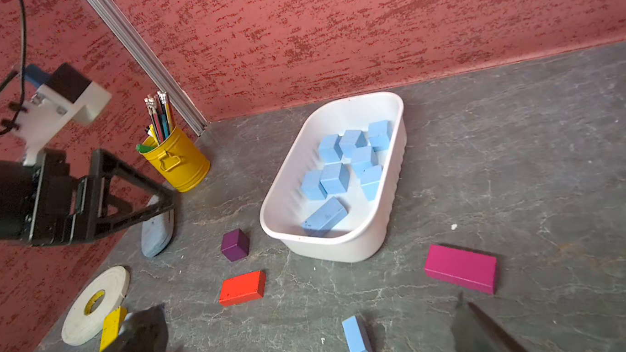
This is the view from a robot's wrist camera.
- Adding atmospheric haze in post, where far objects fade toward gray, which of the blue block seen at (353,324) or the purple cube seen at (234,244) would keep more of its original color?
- The blue block.
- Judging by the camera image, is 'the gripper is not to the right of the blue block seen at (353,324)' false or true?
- True.
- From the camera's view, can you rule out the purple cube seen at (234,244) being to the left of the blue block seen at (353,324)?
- No.
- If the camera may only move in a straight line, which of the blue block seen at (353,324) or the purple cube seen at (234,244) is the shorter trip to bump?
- The blue block.
